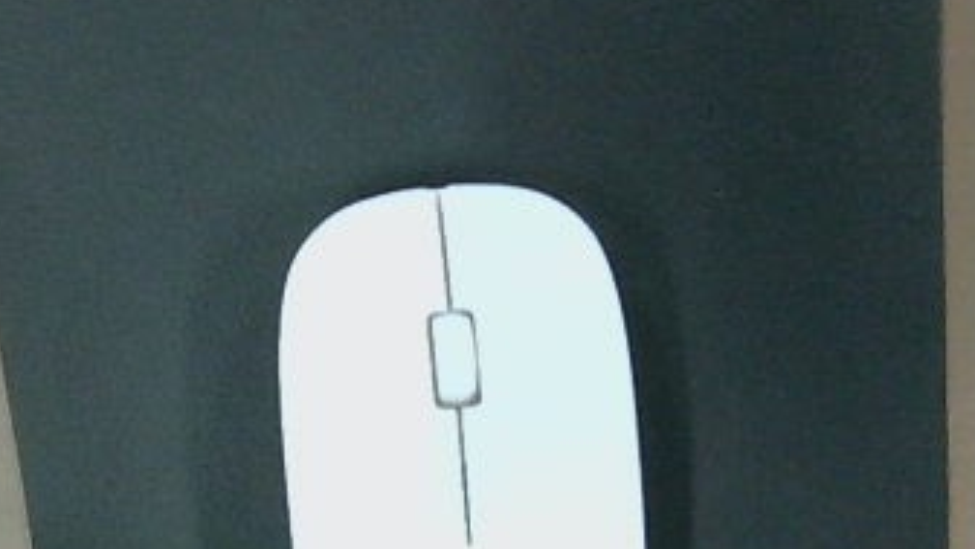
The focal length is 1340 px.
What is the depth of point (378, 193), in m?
0.231
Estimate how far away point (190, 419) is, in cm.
24.0
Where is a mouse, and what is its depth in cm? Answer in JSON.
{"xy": [457, 364], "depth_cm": 21.6}
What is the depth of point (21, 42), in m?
0.226
